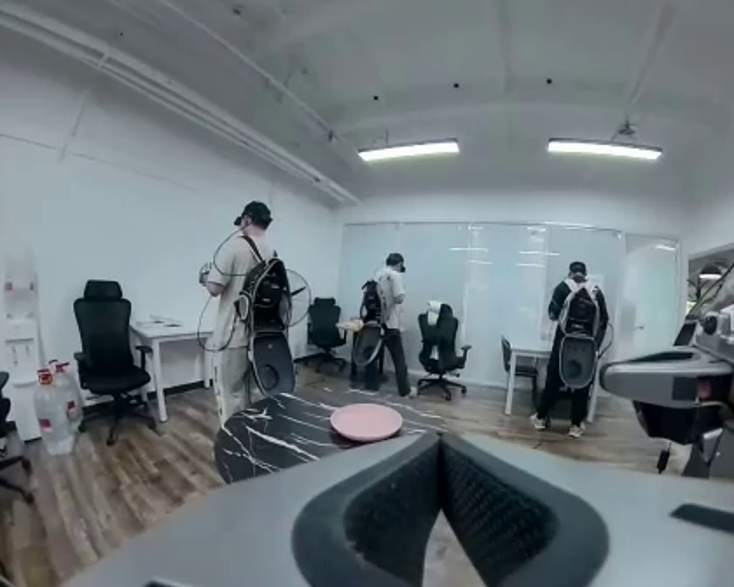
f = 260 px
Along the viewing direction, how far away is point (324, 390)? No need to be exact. 121 cm
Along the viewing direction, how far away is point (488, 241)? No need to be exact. 331 cm
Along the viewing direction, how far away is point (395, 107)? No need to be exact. 301 cm
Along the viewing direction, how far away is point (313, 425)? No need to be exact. 88 cm
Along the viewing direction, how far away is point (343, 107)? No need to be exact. 333 cm
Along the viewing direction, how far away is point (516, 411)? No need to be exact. 234 cm
